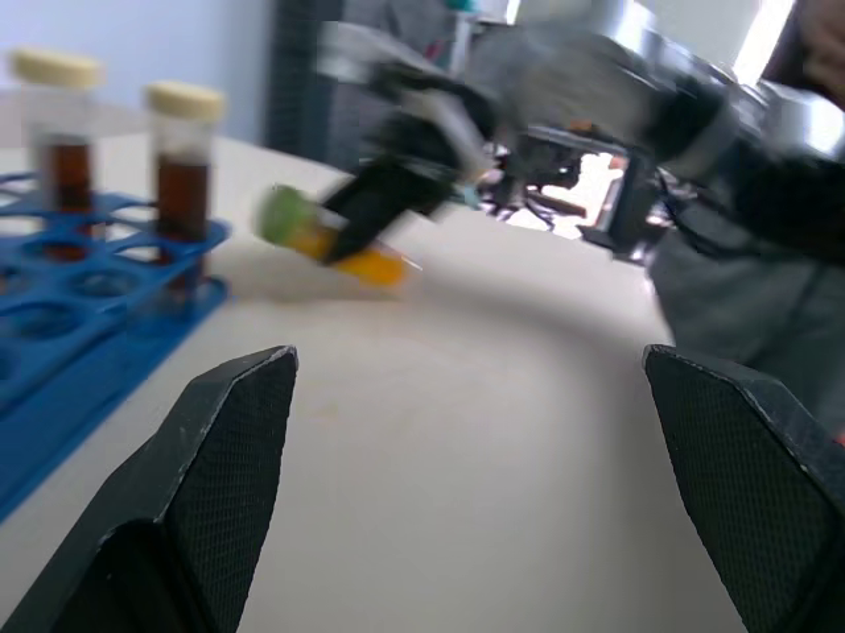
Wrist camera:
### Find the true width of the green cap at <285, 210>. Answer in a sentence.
The real-world width of the green cap at <285, 210> is close to 2.6 cm.

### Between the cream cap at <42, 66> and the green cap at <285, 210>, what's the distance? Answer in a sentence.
The estimated distance from the green cap at <285, 210> to the cream cap at <42, 66> is 13.3 cm.

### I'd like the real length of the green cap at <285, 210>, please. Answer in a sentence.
The physical length of the green cap at <285, 210> comes to roughly 3.8 cm.

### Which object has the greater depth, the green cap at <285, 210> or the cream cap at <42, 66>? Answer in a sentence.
As for the green cap at <285, 210> and the cream cap at <42, 66>, the farther away is the green cap.

